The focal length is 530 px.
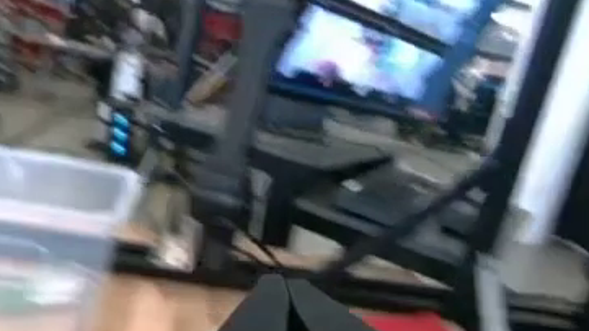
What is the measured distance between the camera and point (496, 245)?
0.741 meters

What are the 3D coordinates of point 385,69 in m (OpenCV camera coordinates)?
(0.197, -0.209, 1.215)

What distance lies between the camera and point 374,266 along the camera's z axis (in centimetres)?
88.1

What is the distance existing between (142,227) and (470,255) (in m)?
0.481

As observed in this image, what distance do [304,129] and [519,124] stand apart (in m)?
0.579

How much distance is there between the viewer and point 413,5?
1.150 metres

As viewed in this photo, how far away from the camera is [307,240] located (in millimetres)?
1020

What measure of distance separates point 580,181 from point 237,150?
4363 mm

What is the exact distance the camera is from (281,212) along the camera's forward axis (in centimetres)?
102.2

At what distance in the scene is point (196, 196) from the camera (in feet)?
2.204

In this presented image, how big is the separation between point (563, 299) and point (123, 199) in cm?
74.2

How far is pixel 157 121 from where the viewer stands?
1.109 metres

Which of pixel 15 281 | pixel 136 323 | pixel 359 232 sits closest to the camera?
pixel 15 281

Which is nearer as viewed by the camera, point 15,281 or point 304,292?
point 304,292

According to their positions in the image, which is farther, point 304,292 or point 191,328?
point 191,328

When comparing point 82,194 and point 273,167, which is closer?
point 82,194

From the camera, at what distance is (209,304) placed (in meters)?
0.646

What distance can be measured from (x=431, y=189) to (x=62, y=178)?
82.7 centimetres

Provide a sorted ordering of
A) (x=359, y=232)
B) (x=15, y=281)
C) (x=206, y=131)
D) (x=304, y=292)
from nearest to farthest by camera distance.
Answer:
(x=304, y=292) → (x=15, y=281) → (x=359, y=232) → (x=206, y=131)

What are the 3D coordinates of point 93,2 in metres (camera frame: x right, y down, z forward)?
(-1.937, -1.567, 5.021)

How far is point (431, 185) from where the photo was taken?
1238mm

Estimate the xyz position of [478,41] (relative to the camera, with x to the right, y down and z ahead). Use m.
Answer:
(0.448, -0.301, 1.384)

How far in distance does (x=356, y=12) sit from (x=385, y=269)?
1.635ft
